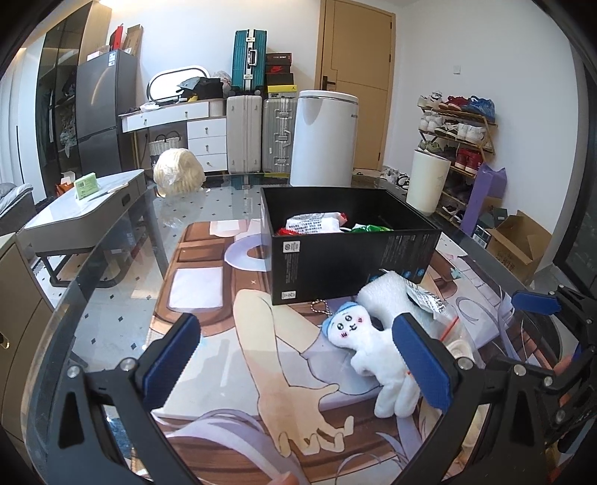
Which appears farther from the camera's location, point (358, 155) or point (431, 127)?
point (358, 155)

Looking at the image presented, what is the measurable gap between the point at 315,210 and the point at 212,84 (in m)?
1.93

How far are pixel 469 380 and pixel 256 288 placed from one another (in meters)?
0.20

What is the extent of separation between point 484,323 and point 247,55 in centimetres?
212.6

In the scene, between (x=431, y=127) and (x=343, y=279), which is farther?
(x=431, y=127)

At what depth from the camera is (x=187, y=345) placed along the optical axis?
0.295 ft

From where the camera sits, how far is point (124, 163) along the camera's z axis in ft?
5.18

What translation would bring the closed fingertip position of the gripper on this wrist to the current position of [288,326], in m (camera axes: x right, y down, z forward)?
(-0.007, 0.033, 0.060)

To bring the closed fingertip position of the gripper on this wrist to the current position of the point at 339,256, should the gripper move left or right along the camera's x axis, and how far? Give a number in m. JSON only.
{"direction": "right", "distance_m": 0.036}

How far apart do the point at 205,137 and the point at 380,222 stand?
1.86 m

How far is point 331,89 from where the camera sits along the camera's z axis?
201.1 cm

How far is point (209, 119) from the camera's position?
1.60 m

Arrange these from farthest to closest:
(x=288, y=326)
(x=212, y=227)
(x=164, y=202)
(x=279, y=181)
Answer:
(x=279, y=181), (x=164, y=202), (x=212, y=227), (x=288, y=326)

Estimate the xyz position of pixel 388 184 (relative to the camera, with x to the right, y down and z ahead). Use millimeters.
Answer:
(272, -190, 624)

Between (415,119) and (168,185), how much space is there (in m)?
2.39

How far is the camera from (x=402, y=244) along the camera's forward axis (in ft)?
0.67

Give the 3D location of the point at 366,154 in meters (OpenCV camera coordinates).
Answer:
(0.830, -1.131, 2.517)

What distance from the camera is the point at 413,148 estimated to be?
6.516 ft

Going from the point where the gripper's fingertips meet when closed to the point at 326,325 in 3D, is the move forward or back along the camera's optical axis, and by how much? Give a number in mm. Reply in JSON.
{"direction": "forward", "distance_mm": 48}

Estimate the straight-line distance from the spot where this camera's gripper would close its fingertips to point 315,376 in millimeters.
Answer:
65

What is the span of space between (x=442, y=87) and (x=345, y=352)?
7.625ft

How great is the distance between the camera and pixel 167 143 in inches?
65.01

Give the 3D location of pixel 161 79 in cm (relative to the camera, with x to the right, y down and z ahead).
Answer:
(-135.8, -168.6, 151.3)

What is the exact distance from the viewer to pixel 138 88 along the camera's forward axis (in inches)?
59.35

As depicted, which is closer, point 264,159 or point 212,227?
point 212,227

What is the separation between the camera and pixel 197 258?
0.26 meters

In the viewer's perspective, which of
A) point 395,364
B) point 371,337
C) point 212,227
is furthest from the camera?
point 212,227
